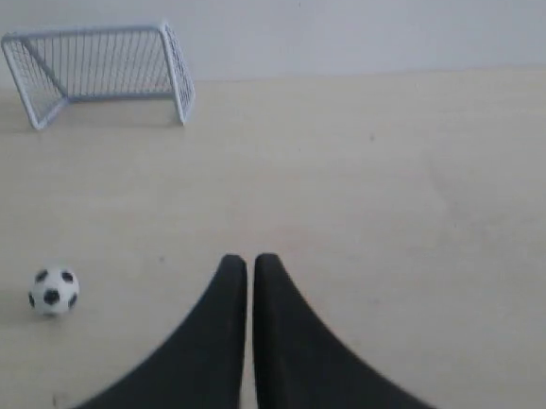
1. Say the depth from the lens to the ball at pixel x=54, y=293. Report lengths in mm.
Somewhere near 341 millimetres.
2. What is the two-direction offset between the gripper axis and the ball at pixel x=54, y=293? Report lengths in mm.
Move the gripper 142 millimetres to the left and 136 millimetres down.
